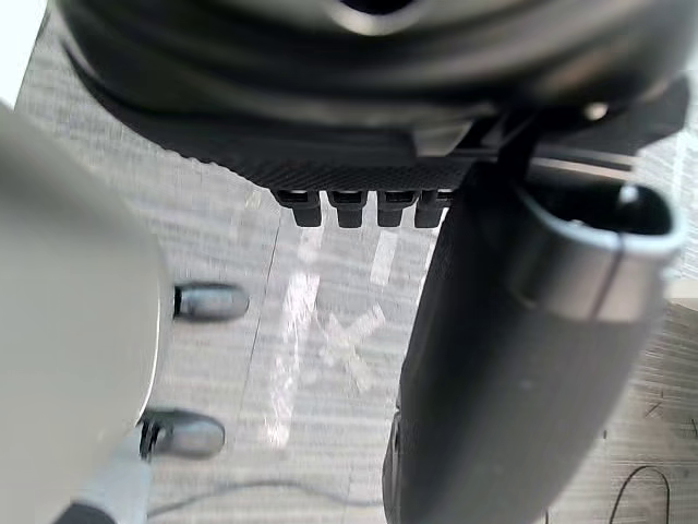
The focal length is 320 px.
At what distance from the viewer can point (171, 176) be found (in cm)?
53.6

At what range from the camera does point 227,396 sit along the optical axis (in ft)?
1.883

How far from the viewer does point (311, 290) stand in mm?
626

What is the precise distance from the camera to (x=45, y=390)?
0.453 ft

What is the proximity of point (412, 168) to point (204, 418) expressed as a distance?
62.5 centimetres

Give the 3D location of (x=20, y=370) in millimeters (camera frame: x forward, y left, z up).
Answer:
(127, 137, -37)

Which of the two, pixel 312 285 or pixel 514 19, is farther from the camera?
pixel 312 285

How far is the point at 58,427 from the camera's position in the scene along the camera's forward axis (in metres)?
0.149

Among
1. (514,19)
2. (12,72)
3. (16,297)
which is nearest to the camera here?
(514,19)

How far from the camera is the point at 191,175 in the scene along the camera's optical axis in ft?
1.794

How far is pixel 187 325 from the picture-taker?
55.1 cm

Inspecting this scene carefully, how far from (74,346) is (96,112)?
525 millimetres

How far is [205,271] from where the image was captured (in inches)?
21.95

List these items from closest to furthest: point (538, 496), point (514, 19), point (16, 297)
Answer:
point (514, 19) < point (538, 496) < point (16, 297)

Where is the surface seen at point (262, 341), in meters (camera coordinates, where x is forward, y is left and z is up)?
(0.594, 0.185, -0.114)

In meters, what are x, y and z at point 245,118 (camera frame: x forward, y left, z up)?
(0.049, 0.018, 0.024)

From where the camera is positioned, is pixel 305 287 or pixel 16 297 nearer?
pixel 16 297

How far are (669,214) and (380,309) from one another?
2.104 ft

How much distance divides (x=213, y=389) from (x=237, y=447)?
0.116 m

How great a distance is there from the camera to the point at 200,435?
0.544m

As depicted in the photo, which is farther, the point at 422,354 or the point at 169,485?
the point at 169,485

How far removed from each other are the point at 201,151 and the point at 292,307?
22.42 inches

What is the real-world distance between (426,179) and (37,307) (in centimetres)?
17.1
